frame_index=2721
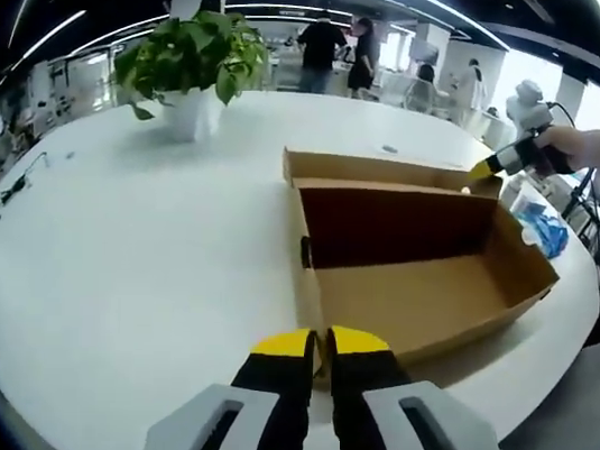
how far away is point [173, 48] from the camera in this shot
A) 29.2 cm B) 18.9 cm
A)
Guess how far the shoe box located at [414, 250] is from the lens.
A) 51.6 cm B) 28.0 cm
B)
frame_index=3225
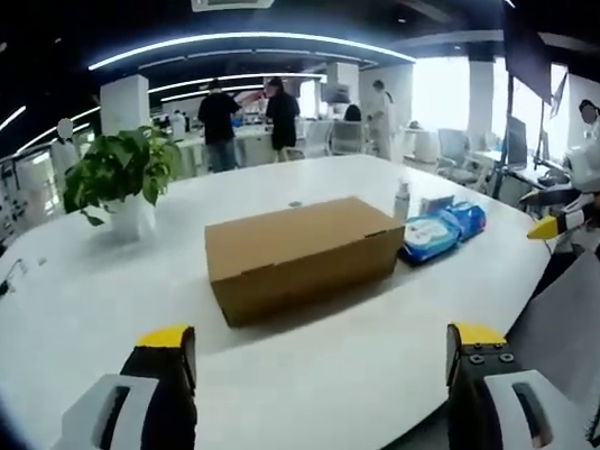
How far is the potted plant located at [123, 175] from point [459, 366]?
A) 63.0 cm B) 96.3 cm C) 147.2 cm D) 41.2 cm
A)
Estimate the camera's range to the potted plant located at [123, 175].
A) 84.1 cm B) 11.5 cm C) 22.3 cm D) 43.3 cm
D)
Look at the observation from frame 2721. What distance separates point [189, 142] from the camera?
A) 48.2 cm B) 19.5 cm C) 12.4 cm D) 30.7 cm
A)
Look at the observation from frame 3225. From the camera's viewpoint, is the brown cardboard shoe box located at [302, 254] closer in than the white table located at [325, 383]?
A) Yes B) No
B)
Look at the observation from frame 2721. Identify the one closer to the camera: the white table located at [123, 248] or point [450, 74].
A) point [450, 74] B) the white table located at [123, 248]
B)
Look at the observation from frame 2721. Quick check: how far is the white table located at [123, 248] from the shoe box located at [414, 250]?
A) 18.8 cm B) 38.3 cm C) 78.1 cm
B)
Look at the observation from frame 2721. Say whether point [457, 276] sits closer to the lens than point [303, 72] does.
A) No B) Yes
B)
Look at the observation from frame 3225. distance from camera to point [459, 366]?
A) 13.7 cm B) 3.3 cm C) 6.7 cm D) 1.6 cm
C)
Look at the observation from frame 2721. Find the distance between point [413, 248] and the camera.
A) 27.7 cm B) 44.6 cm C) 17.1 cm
A)
